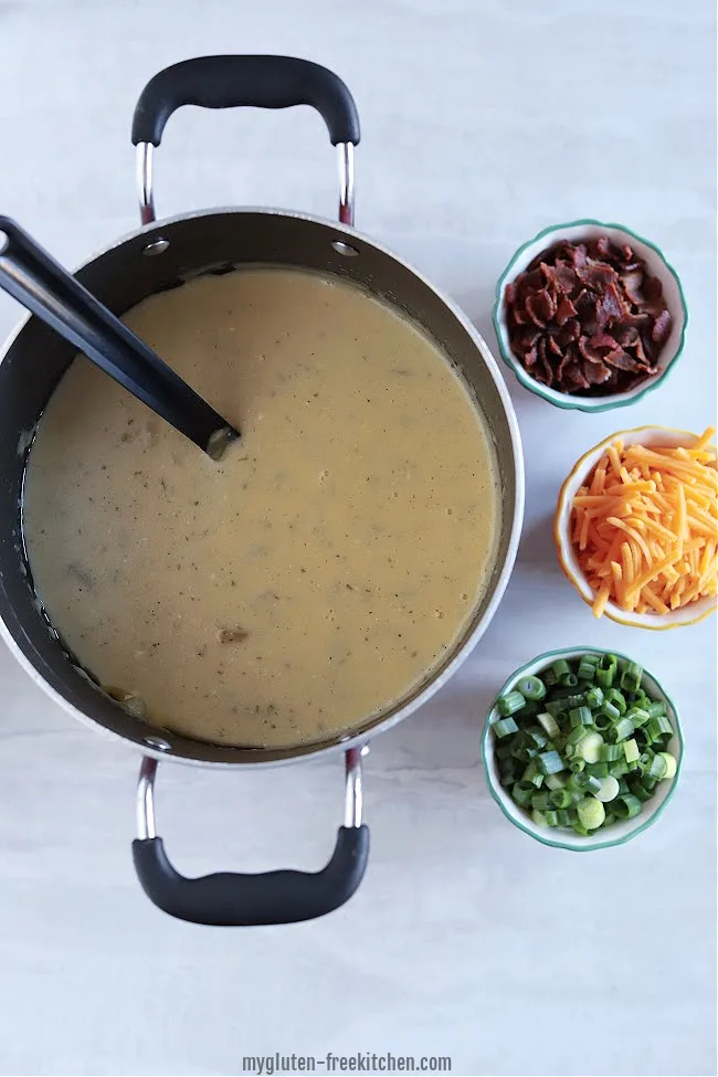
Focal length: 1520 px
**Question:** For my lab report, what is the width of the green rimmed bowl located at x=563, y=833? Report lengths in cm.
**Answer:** 10.0 cm

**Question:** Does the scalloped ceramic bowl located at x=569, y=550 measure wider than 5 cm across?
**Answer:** yep

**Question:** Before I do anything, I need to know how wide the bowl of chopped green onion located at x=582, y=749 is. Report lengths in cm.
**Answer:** 10.0 cm

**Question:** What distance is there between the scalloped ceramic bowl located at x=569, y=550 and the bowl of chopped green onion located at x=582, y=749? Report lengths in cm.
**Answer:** 9.9 cm

